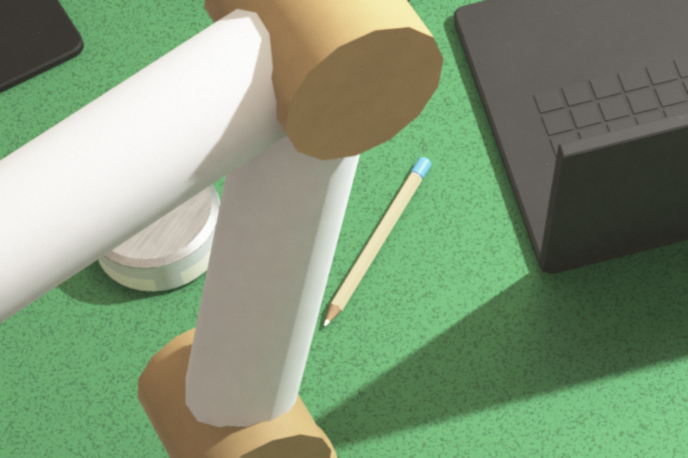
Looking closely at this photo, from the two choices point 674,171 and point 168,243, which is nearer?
point 674,171

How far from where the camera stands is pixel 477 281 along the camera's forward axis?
130.6 centimetres

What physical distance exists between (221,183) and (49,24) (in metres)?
0.188

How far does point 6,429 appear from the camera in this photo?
4.203 feet

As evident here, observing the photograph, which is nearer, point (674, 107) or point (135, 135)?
point (135, 135)

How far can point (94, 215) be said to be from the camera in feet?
2.947

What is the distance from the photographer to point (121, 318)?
131.9 cm

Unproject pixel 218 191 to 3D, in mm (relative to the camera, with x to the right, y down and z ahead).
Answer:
(-82, -25, 1368)

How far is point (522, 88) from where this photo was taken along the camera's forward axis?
1375 mm

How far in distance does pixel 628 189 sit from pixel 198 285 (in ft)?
0.973

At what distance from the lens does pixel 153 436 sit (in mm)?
1267

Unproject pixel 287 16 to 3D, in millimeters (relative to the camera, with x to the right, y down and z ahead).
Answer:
(-25, -92, 909)

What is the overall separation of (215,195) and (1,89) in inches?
7.88

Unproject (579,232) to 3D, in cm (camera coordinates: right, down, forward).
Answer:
(13.9, 0.2, 123.7)

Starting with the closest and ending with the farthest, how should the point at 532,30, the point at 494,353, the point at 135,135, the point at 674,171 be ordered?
the point at 135,135 → the point at 674,171 → the point at 494,353 → the point at 532,30

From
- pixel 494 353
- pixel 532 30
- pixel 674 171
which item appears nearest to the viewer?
pixel 674 171

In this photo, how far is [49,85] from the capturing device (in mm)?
1436

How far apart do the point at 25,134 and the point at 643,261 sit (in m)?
0.424

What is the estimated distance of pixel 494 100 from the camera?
1371mm

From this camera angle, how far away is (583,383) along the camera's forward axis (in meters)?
1.256

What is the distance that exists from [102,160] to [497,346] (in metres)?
0.439

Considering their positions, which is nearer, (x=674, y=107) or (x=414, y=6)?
(x=674, y=107)

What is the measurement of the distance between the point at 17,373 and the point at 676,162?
1.416 ft
